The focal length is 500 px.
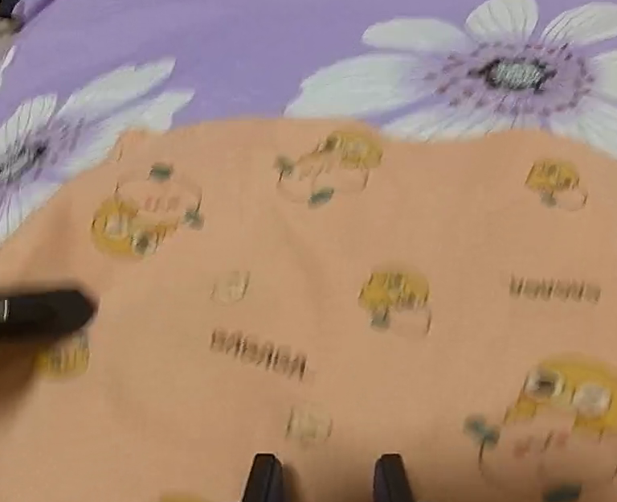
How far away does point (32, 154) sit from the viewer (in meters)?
0.321

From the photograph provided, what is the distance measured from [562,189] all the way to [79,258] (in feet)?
0.659

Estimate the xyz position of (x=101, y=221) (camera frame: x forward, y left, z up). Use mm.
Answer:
(202, 90, 16)

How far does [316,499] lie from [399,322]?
0.201 ft

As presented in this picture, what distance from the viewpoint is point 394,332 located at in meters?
0.149

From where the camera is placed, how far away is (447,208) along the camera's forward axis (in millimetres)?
185

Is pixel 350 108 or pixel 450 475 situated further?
pixel 350 108

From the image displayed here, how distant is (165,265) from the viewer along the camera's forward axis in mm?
186

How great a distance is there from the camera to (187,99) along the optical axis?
31.2 centimetres

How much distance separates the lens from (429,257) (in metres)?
0.168

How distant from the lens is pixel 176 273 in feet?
0.599

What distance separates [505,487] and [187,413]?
3.62 inches

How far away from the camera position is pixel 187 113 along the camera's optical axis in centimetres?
30.0

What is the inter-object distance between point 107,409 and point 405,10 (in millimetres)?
353

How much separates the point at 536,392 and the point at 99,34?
1.610ft

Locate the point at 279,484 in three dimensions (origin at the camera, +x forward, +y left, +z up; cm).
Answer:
(10.4, 0.7, -5.3)

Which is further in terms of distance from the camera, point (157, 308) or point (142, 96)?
point (142, 96)

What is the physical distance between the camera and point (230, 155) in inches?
8.97

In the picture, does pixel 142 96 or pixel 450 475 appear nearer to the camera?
pixel 450 475

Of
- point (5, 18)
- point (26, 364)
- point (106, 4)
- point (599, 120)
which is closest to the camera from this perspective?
point (26, 364)

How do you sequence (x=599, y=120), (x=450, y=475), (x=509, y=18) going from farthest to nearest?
(x=509, y=18) → (x=599, y=120) → (x=450, y=475)

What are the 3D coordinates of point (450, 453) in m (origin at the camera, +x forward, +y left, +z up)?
(0.116, -0.037, -0.051)

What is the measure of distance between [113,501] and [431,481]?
9.0cm
